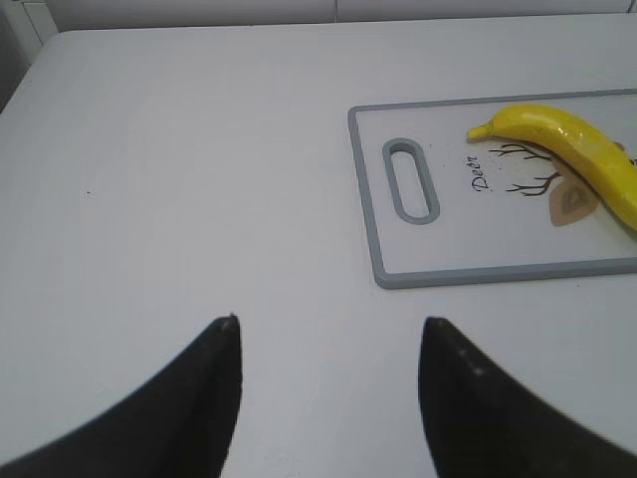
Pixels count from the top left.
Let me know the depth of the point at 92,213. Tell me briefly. From where the picture was taken, the point at 92,213 is about 45.5 centimetres away.
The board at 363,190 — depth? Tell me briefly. The board at 363,190 appears at a camera distance of 45.8 centimetres.
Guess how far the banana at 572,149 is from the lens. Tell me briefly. Along the camera's viewing axis, the banana at 572,149 is 44.9 centimetres out.
